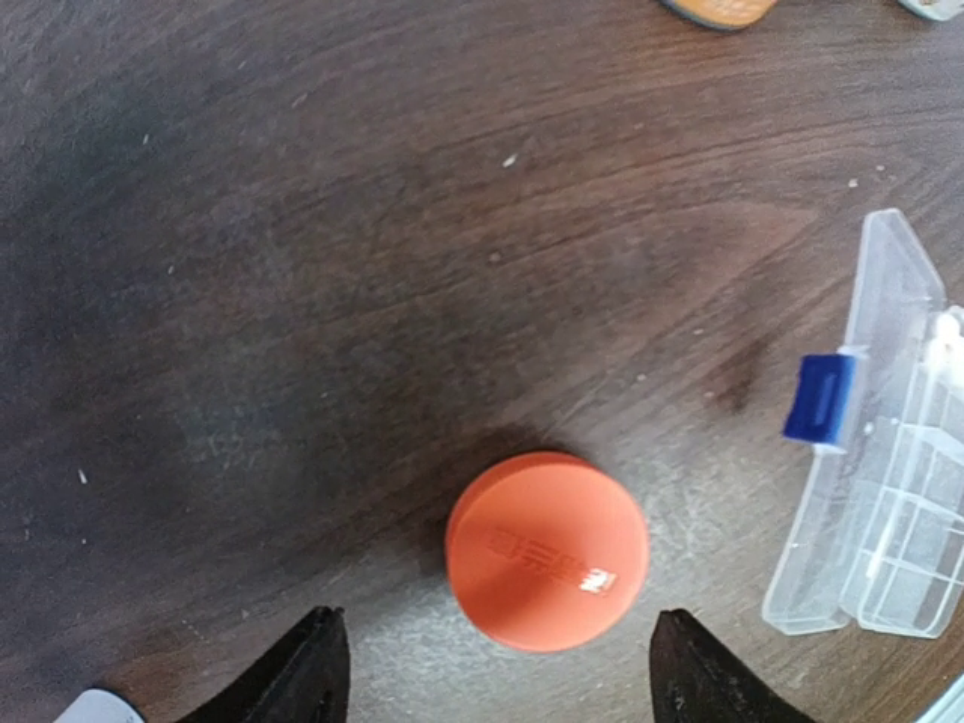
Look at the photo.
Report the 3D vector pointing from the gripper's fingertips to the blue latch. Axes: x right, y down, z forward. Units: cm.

8.6, -4.1, 2.5

